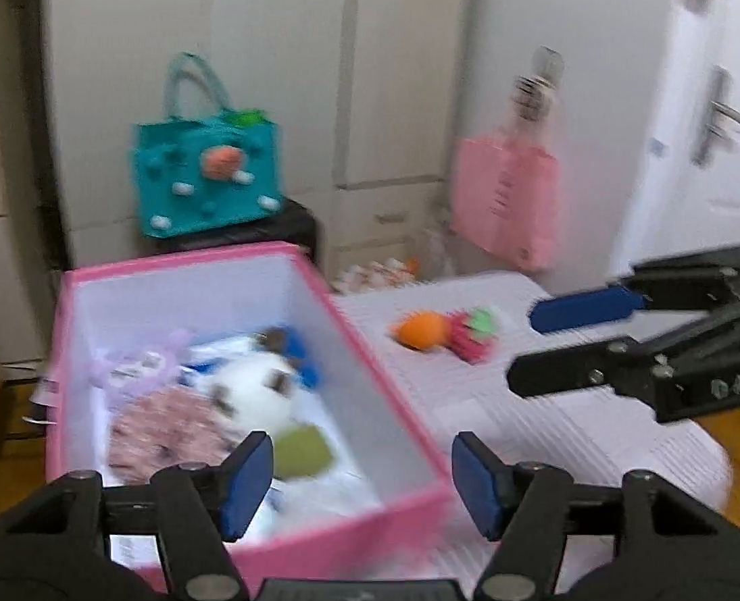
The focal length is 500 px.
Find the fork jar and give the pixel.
not in view

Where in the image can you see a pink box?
(330, 306)

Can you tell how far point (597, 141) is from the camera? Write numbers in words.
ninety-four centimetres

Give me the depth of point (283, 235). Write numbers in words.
one hundred five centimetres

